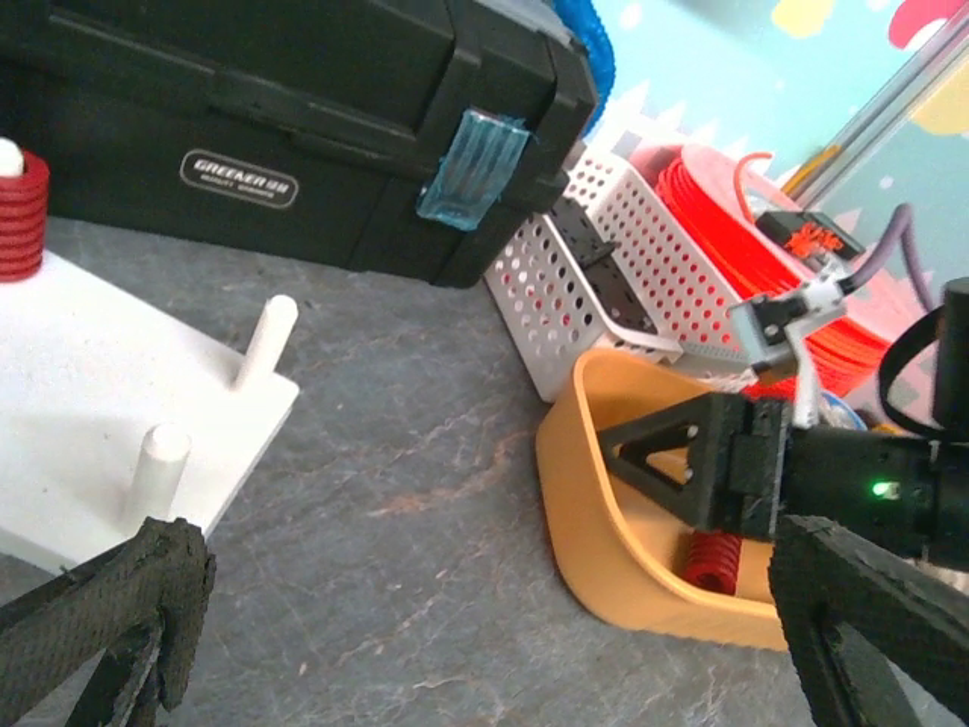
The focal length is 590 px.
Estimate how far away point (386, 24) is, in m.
0.295
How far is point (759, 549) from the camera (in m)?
0.422
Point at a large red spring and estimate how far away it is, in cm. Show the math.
Position in the image: (24, 261)
Edges: (24, 150), (24, 277)
Apparent size = 277 - 150 = 127 px
True size ≈ 5.4 cm
Depth = focal length × true size / apparent size = 590 × 5.4 / 127 = 25.1 cm
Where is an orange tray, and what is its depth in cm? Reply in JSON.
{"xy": [621, 546], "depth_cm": 27.4}
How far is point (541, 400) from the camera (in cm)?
41.9
